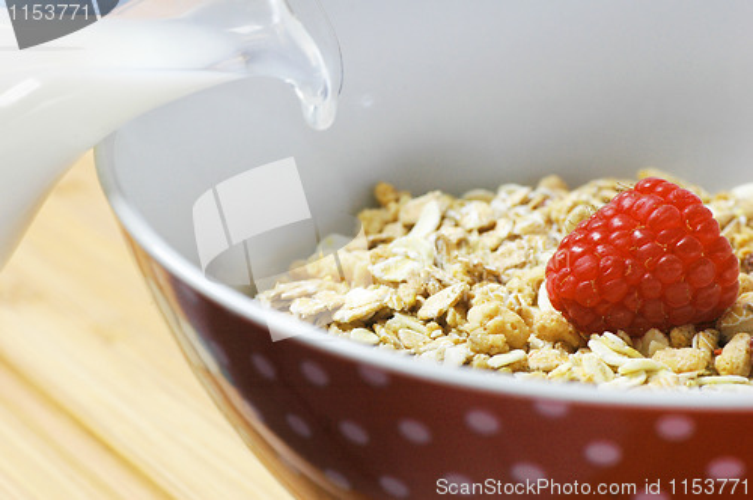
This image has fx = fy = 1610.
(1) Measure the straight-line distance from the red raspberry at <643, 264> to the surface at <682, 27>. Report lengths in centimeters. No need to be exact.
Solution: 6
(2) Identify the one closer to the camera: the surface at <476, 98> or the red raspberry.
Solution: red raspberry
(3) Is it the case that the surface at <682, 27> lies farther from the camera than the surface at <107, 27>? Answer yes or no.
Solution: Yes.
(4) Not the pixel distance, the real one: how far is the surface at <107, 27> from the surface at <476, 98>, in centimeters? No need to be exact.
Solution: 8
(5) Say the depth of the surface at <2, 73>. Report lengths in centimeters. No need to be exact.
Solution: 17
